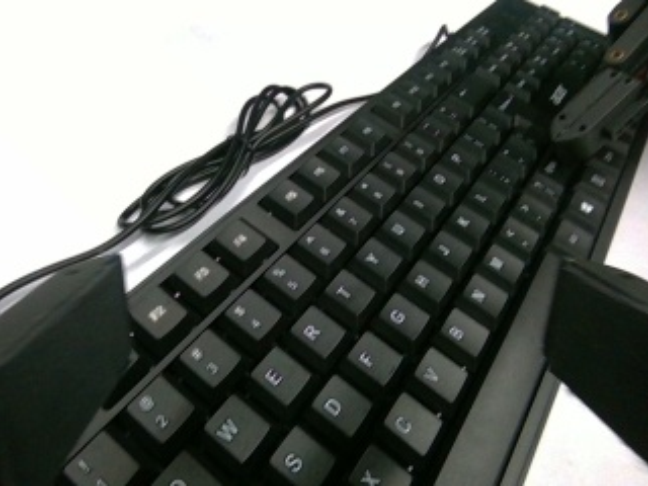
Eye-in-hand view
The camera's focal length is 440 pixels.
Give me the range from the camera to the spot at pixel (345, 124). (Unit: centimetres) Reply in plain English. The spot at pixel (345, 124) lies at roughly 20.8 cm from the camera.
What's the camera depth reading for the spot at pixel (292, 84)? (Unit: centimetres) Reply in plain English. From the viewpoint of this photo, the spot at pixel (292, 84) is 25.3 cm away.
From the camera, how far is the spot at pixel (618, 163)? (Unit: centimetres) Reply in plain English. In camera coordinates, the spot at pixel (618, 163) has a depth of 23.2 cm.
